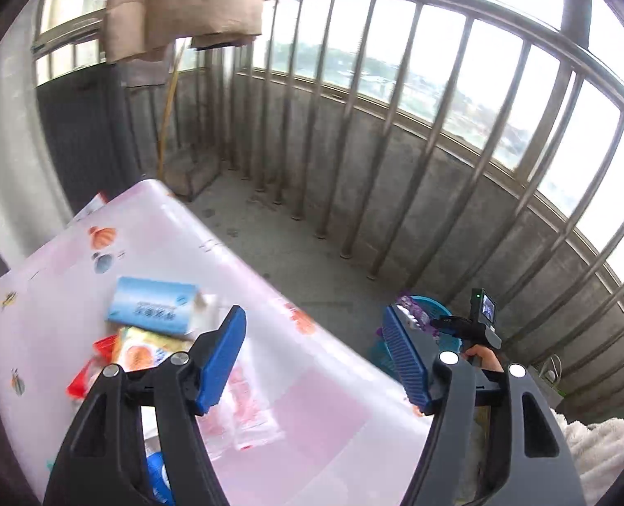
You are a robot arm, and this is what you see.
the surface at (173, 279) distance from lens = 0.32 m.
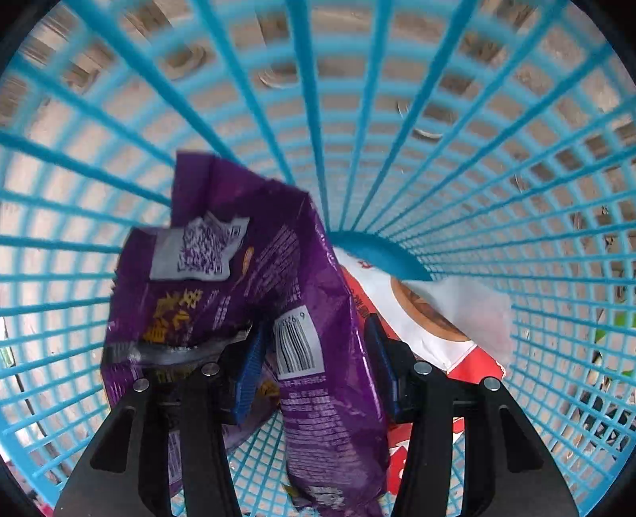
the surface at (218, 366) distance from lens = 0.07 m.
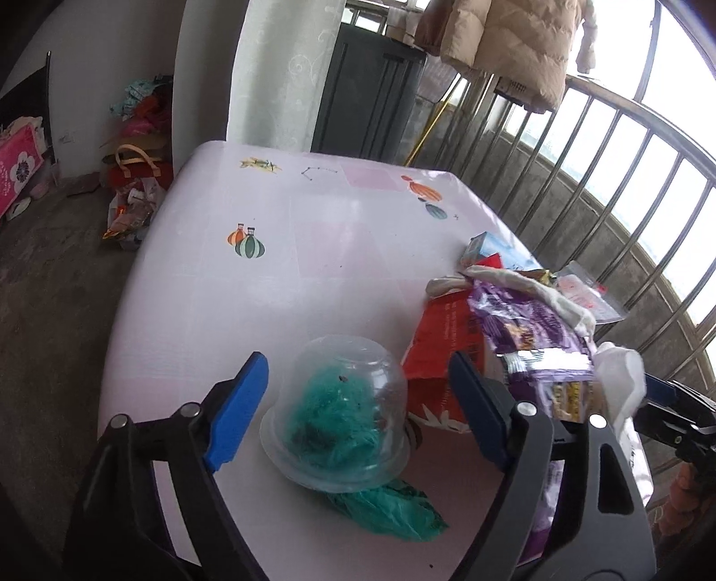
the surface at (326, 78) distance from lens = 0.69 m.
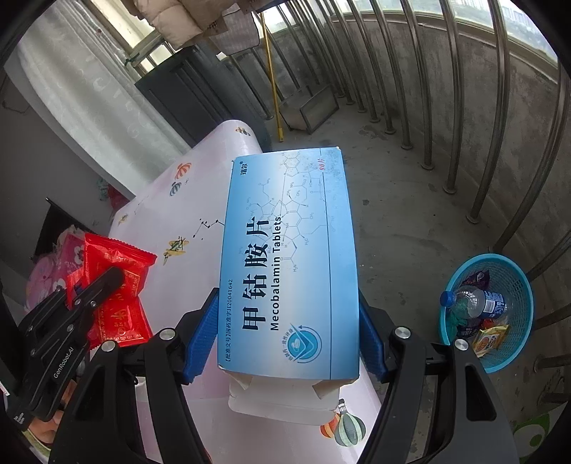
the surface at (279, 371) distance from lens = 0.08 m.
